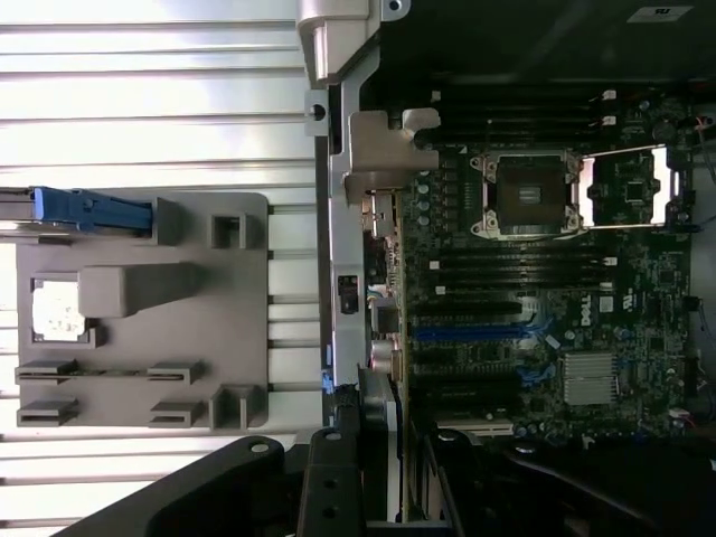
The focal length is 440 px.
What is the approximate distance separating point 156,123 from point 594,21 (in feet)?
1.122

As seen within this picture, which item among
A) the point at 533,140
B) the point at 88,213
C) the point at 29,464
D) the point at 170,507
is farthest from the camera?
the point at 29,464

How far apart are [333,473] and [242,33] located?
39.2cm

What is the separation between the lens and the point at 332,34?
21.9cm

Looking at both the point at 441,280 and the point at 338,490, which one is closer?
the point at 338,490

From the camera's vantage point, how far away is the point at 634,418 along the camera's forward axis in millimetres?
384

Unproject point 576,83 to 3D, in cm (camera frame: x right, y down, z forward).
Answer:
(18.2, -15.8, 36.0)

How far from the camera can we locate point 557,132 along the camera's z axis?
0.366 meters

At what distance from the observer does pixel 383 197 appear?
14.8 cm

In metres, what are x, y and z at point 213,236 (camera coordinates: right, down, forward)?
(-0.113, -0.030, 0.346)

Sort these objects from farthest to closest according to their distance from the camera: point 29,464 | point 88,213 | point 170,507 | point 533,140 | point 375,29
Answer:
point 29,464 → point 533,140 → point 88,213 → point 375,29 → point 170,507

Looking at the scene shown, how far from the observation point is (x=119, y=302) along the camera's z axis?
245 mm

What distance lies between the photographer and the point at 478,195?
369 millimetres

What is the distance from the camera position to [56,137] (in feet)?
1.256

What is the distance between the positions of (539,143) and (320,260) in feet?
0.683

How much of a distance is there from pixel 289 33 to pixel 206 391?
1.053 ft

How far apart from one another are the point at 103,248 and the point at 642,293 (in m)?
0.470

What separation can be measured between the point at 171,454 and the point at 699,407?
474mm

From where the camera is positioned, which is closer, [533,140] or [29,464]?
[533,140]

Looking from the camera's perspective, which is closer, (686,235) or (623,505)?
(623,505)

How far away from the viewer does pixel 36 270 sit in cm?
37.9

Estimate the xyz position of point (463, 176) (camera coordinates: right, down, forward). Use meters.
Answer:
(0.089, -0.082, 0.368)

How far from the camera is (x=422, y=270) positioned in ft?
1.216
